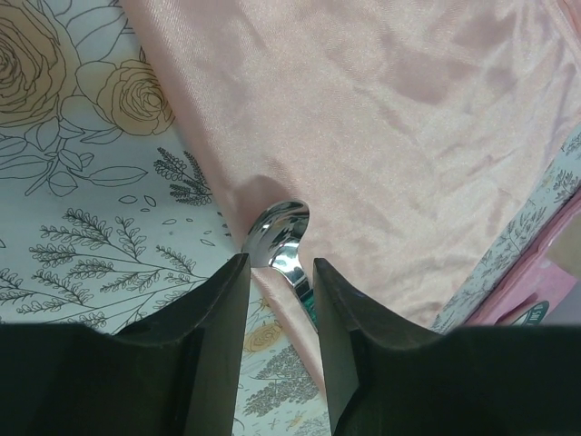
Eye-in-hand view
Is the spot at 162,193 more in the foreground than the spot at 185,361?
nope

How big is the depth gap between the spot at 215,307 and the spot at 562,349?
around 5.7 cm

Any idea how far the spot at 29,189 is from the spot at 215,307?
around 8.5 cm

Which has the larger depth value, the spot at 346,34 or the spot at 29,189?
the spot at 346,34

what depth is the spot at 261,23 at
around 13.1 cm

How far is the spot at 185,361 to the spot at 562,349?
around 4.6 cm

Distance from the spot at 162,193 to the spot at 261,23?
around 7.7 cm

